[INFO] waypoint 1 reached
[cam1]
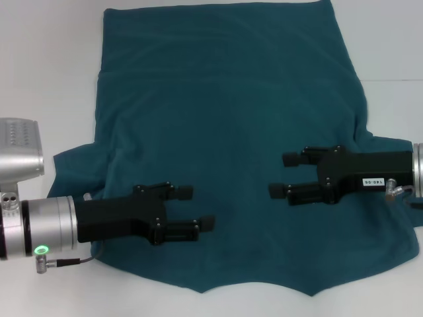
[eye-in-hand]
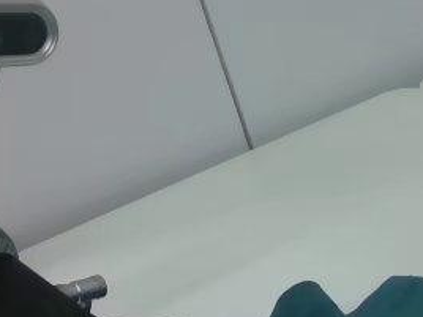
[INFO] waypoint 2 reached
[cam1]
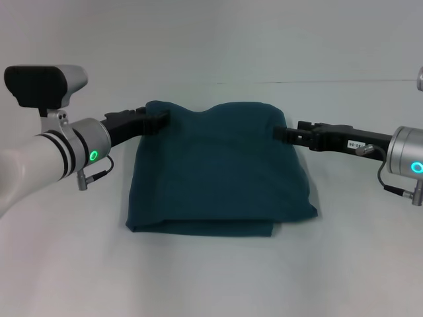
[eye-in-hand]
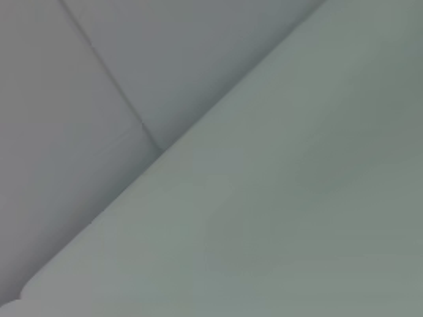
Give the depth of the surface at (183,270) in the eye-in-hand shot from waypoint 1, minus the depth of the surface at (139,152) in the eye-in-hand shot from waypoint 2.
-11.7 in
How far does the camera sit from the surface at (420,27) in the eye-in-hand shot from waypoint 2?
approx. 34.7 in
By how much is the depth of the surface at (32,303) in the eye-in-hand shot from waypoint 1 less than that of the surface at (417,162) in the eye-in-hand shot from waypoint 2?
11.6 in
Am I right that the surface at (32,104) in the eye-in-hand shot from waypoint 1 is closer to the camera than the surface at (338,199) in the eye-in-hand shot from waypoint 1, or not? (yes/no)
no
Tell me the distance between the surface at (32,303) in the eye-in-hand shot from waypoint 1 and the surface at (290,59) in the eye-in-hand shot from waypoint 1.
approx. 22.2 in
